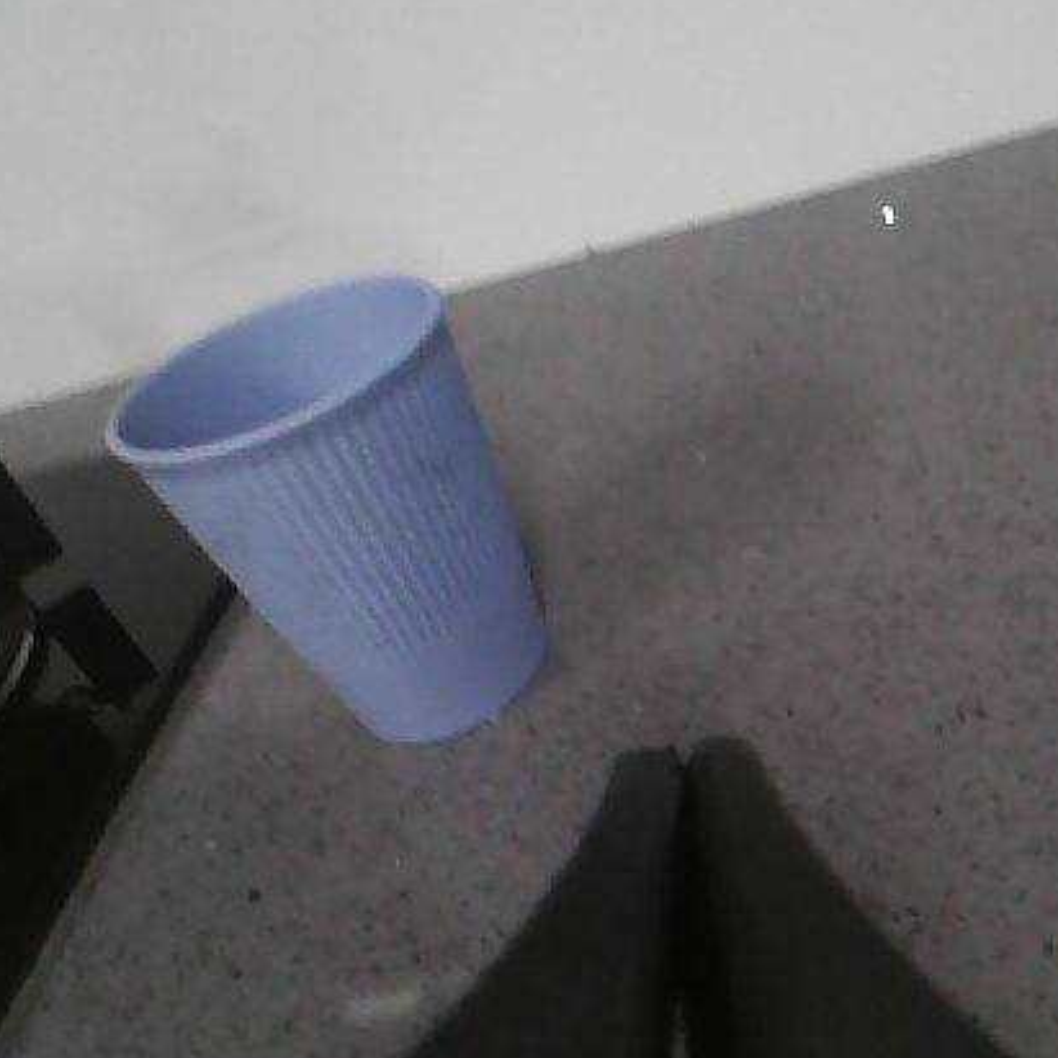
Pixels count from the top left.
**Question:** To grasp the light blue ribbed cup located at <310, 438>, what opening width is needed in millimetres? Reply in plain English.
**Answer:** The estimated width of the light blue ribbed cup located at <310, 438> is 70 mm.

**Question:** Estimate the camera's range to the light blue ribbed cup located at <310, 438>. (Unit: millimetres) Reply in plain English.
**Answer:** Seen from the camera, the light blue ribbed cup located at <310, 438> lies at a depth of 265 mm.

**Question:** The light blue ribbed cup located at <310, 438>, length end to end in millimetres? Reply in plain English.
**Answer:** Judging from the image, the light blue ribbed cup located at <310, 438> is about 119 mm long.

